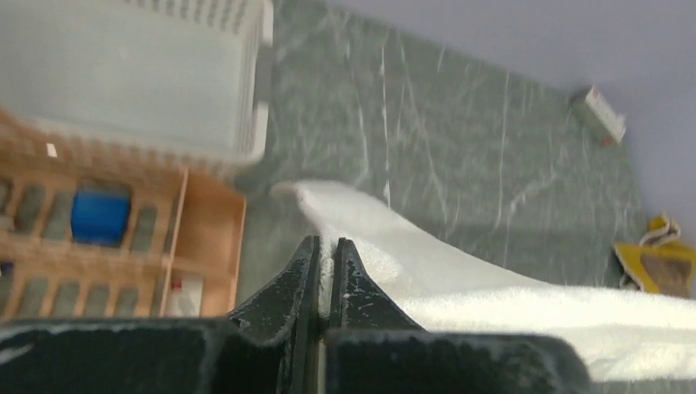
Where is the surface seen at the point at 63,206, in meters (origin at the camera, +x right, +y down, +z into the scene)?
(-0.261, 0.009, 0.380)

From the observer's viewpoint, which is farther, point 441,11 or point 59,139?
point 441,11

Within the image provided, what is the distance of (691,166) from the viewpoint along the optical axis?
0.808 metres

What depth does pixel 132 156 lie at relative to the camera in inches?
13.73

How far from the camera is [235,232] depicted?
1.396 feet

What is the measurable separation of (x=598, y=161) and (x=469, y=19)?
15.61 inches

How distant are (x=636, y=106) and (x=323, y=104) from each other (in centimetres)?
74.0

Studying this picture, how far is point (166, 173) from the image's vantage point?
368mm

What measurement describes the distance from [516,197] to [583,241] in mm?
158

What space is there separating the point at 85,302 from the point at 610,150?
0.922 metres

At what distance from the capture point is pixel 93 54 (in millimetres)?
436

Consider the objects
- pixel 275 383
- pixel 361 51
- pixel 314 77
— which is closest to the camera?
pixel 275 383

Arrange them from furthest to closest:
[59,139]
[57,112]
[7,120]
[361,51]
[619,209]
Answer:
[619,209], [361,51], [57,112], [59,139], [7,120]

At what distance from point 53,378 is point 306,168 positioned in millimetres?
483

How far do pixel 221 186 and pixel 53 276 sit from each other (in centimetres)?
16.0

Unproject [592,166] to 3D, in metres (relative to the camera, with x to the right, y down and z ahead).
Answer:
(0.472, -0.060, 0.797)

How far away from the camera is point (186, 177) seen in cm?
35.5

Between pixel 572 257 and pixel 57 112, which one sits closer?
pixel 57 112

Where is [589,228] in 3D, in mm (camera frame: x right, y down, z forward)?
(423, 56, 727)

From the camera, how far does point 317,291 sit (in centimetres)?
9.5

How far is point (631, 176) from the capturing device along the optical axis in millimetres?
851

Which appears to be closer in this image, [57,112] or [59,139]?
[59,139]

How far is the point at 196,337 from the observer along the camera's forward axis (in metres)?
0.033
